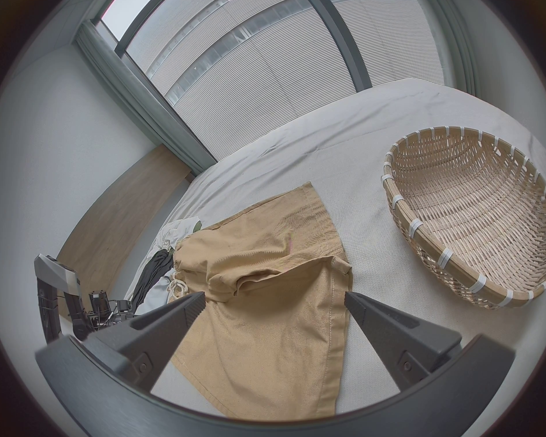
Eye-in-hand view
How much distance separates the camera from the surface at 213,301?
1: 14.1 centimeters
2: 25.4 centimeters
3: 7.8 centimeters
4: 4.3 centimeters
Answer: 2
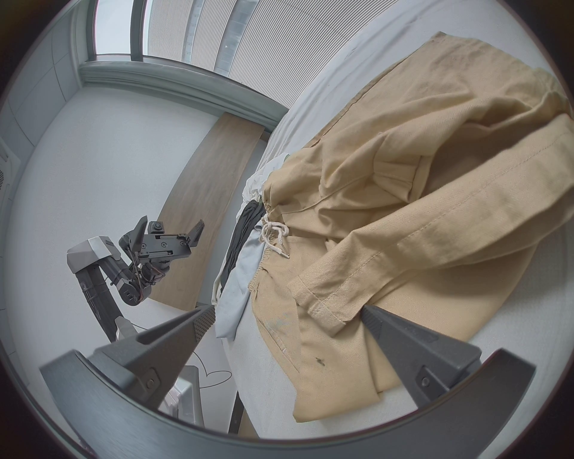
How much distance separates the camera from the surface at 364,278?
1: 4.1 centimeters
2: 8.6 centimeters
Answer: 2
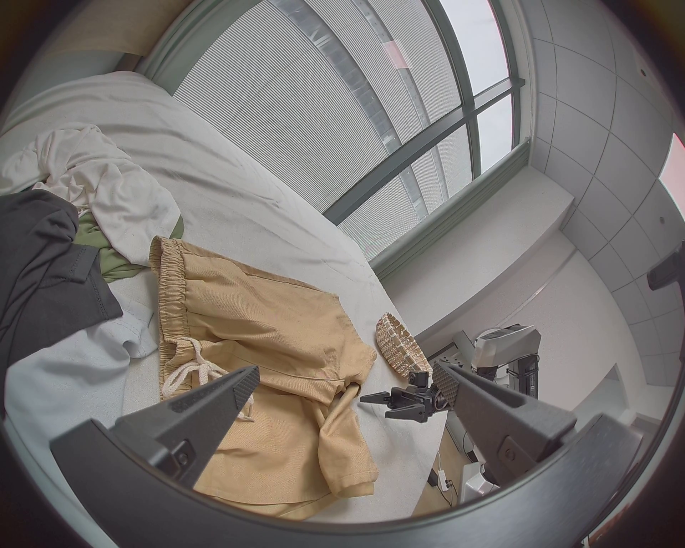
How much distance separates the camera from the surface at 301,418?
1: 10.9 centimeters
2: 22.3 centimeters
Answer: 2
